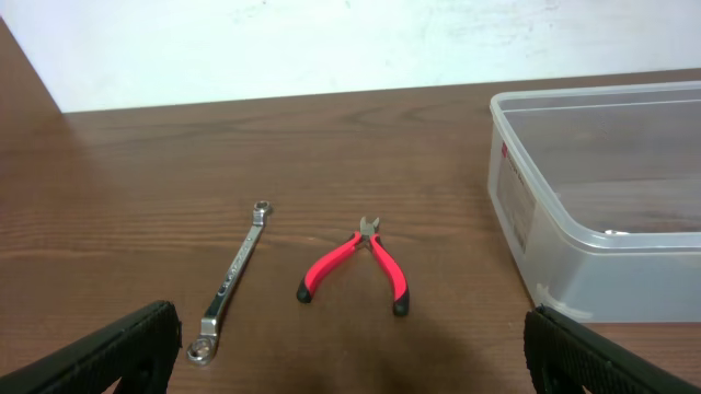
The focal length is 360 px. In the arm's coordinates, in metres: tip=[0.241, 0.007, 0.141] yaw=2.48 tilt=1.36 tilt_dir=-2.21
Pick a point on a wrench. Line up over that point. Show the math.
Wrench: pixel (203, 348)
Spot straight below the gripper: below the image
Error right in the image ~ -0.121 m
Error up in the image ~ 0.078 m
Image right, in the arm's axes = (cos(yaw), sin(yaw)) = (cos(2.48), sin(2.48)) = (-0.789, 0.614)
Image up, in the arm's axes = (-sin(yaw), cos(yaw)) = (-0.614, -0.789)
Move = error right * image right + error up * image up = -0.121 * (-0.789, 0.614) + 0.078 * (-0.614, -0.789) = (0.048, -0.136) m
Target = tip + move = (0.241, 0.007) + (0.048, -0.136) = (0.289, -0.129) m
Length of the move = sqrt(0.048**2 + (-0.136)**2) = 0.144 m
Already lined up (within 0.02 m)? 0.144 >= 0.02, so no
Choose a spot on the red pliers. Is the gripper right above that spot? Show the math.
Red pliers: pixel (366, 236)
Spot straight below the gripper: below the image
Error right in the image ~ 0.000 m
Error up in the image ~ 0.182 m
Image right, in the arm's axes = (cos(yaw), sin(yaw)) = (cos(2.48), sin(2.48)) = (-0.789, 0.614)
Image up, in the arm's axes = (-sin(yaw), cos(yaw)) = (-0.614, -0.789)
Move = error right * image right + error up * image up = 0.000 * (-0.789, 0.614) + 0.182 * (-0.614, -0.789) = (-0.112, -0.144) m
Target = tip + move = (0.241, 0.007) + (-0.112, -0.144) = (0.129, -0.137) m
Length of the move = sqrt((-0.112)**2 + (-0.144)**2) = 0.182 m
Lined up (within 0.02 m)? 0.182 >= 0.02, so no
